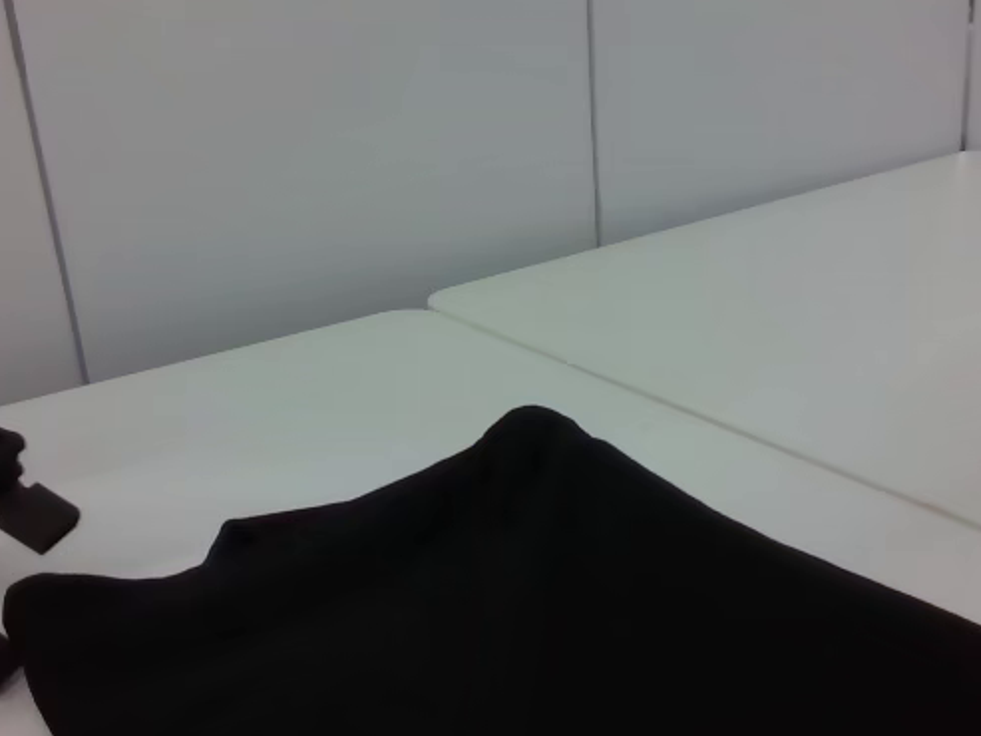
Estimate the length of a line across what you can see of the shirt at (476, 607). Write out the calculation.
Real size ~ 33.4 cm
Opposite edges: (4, 607), (938, 607)
Size in the image = 938 - 4 = 934 px
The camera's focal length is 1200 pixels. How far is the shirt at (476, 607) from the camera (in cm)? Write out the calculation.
Depth = focal length * real size / size in the image = 1200 * 33.4 / 934 = 42.9 cm
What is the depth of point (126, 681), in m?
0.408
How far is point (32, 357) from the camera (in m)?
0.749
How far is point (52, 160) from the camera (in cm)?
73.1
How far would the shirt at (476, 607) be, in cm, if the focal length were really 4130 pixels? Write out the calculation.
Depth = focal length * real size / size in the image = 4130 * 33.4 / 934 = 147.7 cm
